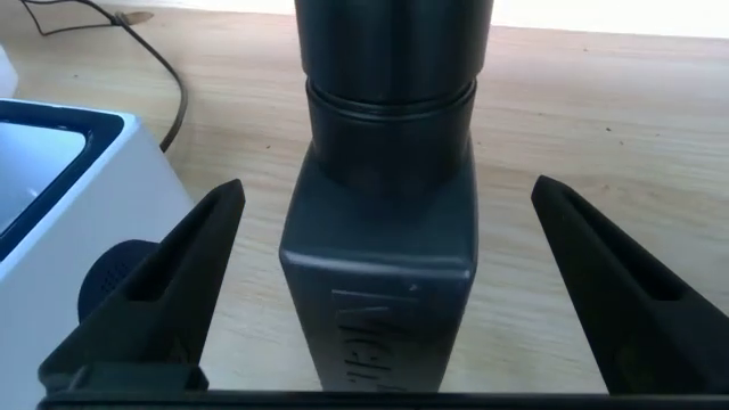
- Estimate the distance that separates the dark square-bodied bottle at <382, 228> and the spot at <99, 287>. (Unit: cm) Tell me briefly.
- roughly 13.6 cm
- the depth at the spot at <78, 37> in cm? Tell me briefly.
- 40.8 cm or so.
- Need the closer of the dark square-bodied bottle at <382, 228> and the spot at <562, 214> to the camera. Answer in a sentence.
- I'd say the dark square-bodied bottle at <382, 228>.
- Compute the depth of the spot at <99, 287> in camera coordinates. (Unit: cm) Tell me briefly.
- About 14.5 cm.
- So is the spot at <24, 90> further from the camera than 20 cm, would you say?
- Yes.
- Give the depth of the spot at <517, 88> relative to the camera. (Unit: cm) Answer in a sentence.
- The depth is 29.0 cm.
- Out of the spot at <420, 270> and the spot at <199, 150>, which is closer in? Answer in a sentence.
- It looks like the spot at <420, 270> is nearer.
